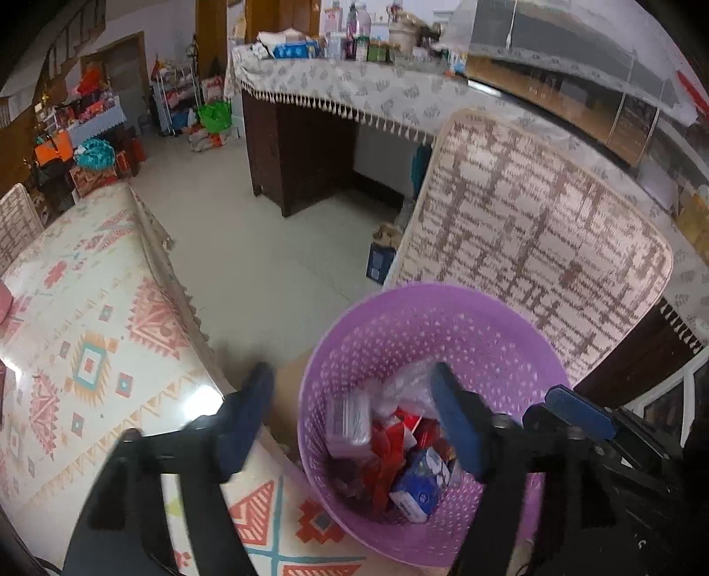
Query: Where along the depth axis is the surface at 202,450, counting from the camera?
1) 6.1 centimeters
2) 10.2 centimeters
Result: 1) 6.1 centimeters
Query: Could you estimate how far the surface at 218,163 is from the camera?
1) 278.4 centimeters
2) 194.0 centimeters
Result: 2) 194.0 centimeters
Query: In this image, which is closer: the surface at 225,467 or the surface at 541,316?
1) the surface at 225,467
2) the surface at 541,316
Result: 1) the surface at 225,467
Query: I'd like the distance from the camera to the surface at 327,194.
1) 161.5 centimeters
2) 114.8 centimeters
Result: 1) 161.5 centimeters
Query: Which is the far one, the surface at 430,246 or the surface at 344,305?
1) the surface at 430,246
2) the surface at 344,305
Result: 2) the surface at 344,305
